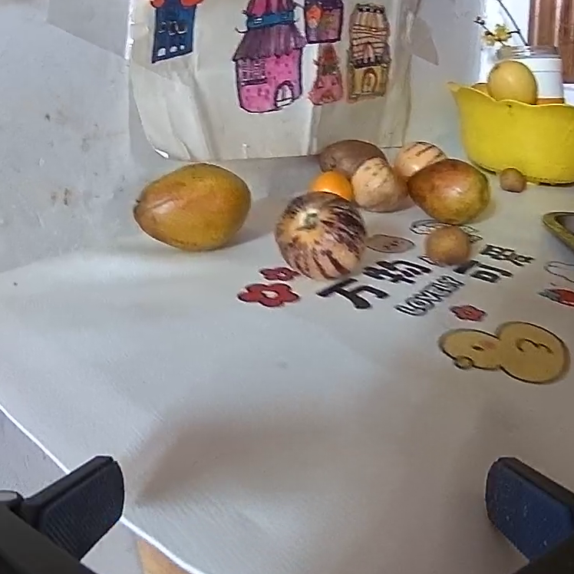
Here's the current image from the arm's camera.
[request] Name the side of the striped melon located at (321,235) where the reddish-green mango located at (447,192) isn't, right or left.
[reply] Left.
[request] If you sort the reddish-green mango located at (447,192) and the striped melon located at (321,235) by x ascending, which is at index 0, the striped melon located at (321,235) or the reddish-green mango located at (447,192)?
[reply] The striped melon.
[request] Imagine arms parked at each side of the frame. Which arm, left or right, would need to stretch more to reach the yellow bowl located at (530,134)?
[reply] Left.
